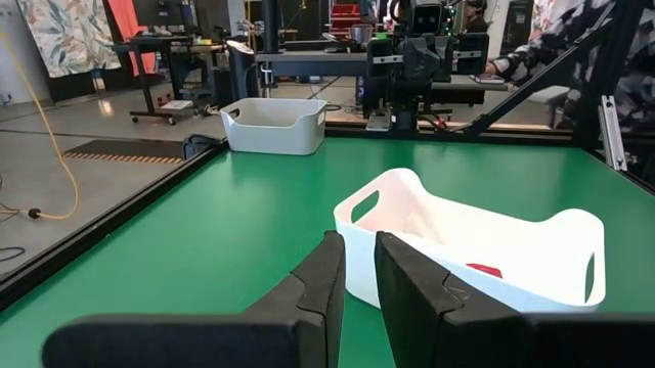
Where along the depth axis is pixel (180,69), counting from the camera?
From the viewpoint of this photo, pixel (180,69) is 4.49 meters away.
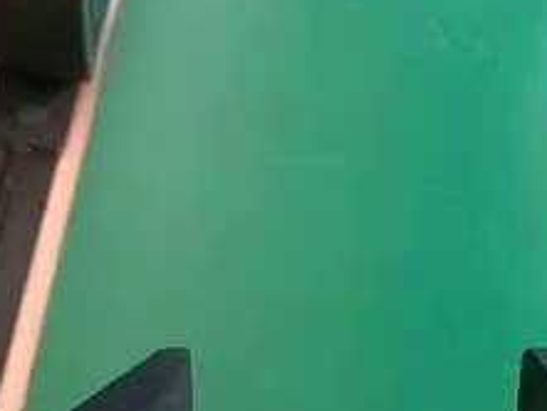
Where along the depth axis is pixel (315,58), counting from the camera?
From the viewpoint of this photo, pixel (315,58) is 0.27 meters away.
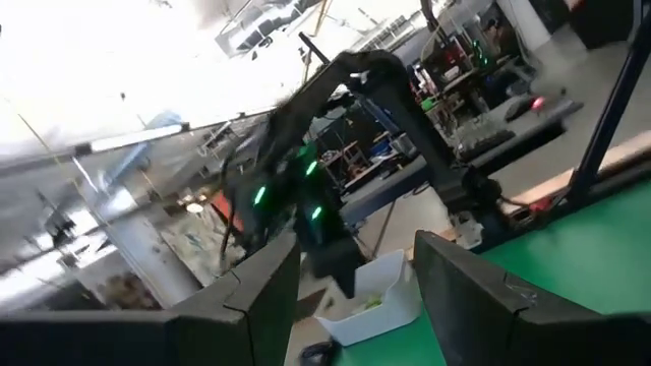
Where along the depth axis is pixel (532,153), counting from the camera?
From the viewpoint of this photo, pixel (532,153) is 0.89 meters away.
